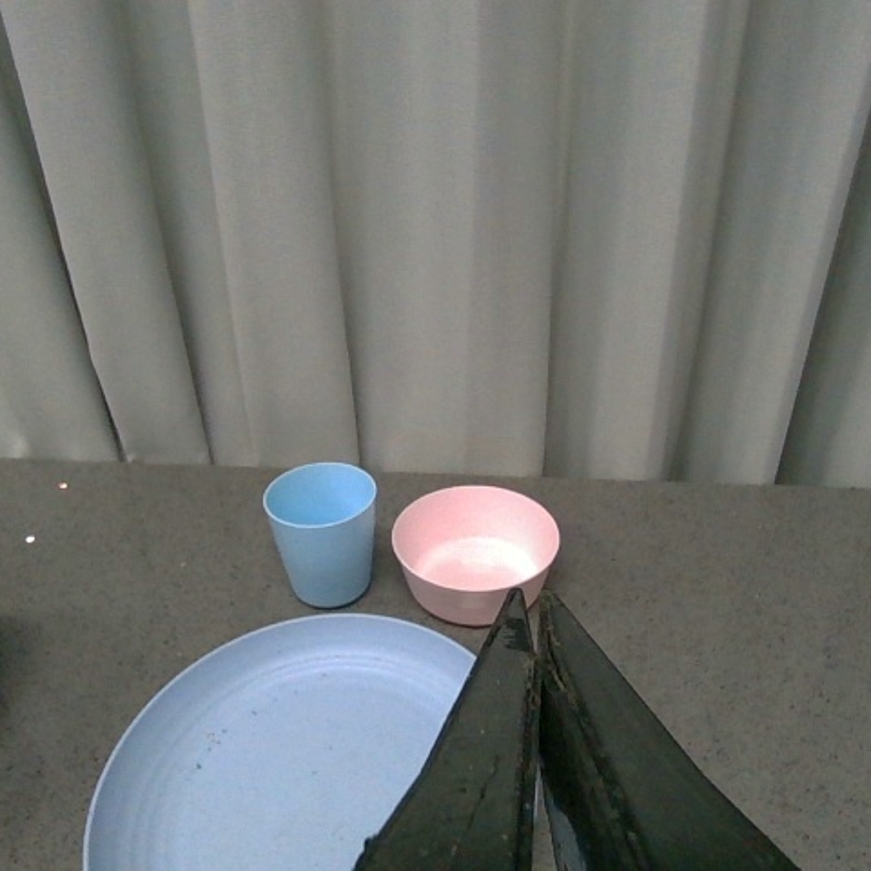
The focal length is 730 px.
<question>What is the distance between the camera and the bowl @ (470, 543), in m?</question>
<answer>0.573</answer>
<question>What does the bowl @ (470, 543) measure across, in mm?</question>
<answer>114</answer>
